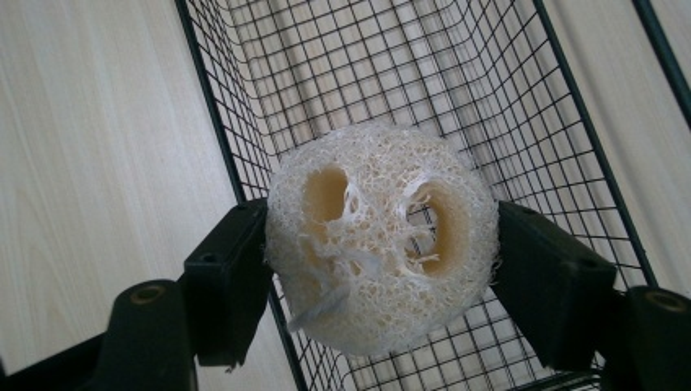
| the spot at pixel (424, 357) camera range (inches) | 8.5 |
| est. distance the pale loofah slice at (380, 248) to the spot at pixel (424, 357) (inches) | 6.5 |
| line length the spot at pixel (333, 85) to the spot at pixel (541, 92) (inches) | 5.1 |
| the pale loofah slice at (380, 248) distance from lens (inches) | 3.2 |
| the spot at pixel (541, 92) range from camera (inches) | 8.6 |
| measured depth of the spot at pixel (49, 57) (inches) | 9.7 |
